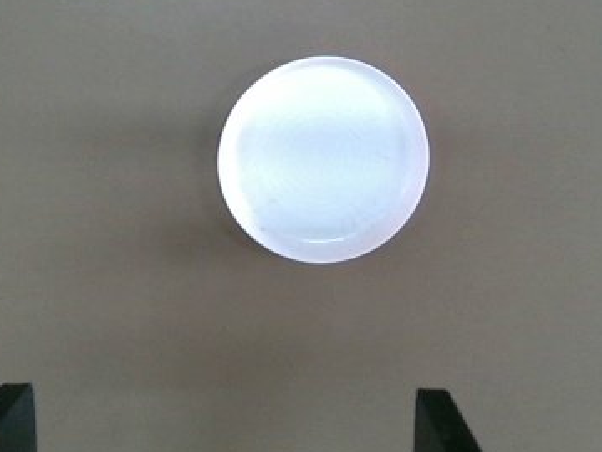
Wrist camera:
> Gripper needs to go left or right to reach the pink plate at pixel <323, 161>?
Right.
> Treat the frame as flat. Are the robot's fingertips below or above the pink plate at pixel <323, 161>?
Below.
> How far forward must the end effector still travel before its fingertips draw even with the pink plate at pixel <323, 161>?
0.422 meters.
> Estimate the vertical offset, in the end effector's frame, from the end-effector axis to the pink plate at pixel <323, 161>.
Up by 0.017 meters.
